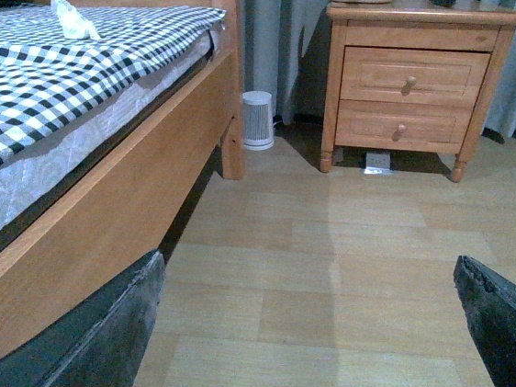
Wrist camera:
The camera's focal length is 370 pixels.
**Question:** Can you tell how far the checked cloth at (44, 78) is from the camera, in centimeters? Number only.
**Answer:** 36.9

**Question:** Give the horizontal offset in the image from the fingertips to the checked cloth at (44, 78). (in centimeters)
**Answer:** 24.4 left

